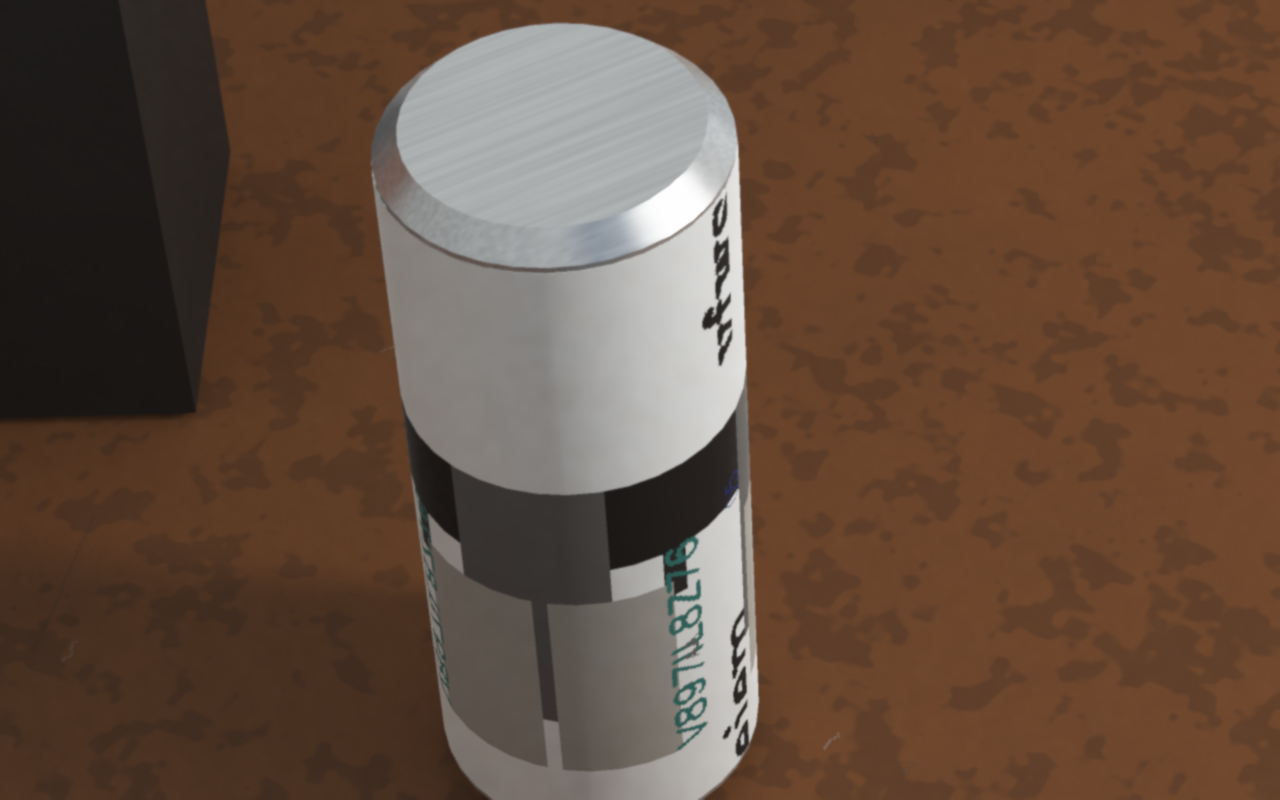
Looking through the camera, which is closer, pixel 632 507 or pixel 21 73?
pixel 632 507

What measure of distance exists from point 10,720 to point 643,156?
17.7cm

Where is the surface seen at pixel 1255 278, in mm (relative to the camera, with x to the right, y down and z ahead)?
(116, -23, 693)

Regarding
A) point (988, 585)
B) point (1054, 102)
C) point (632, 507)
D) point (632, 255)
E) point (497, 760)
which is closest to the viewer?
point (632, 255)

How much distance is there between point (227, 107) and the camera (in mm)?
743

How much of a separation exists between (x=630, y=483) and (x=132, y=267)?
0.14 meters

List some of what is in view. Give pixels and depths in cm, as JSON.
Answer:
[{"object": "can", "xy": [576, 409], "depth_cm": 53.3}]

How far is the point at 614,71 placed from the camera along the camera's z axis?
0.54 meters

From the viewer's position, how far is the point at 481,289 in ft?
1.70

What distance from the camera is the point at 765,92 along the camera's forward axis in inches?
29.07

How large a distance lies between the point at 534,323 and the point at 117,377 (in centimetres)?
17.1

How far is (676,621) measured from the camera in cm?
57.2

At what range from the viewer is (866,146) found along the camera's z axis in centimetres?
72.5

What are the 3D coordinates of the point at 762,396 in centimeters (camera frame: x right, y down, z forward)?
(2.3, -0.1, 67.7)

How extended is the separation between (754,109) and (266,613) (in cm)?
15.8

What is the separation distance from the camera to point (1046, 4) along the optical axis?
29.68 inches

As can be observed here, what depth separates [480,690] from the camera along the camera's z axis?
1.925 feet

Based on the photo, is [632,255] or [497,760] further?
[497,760]
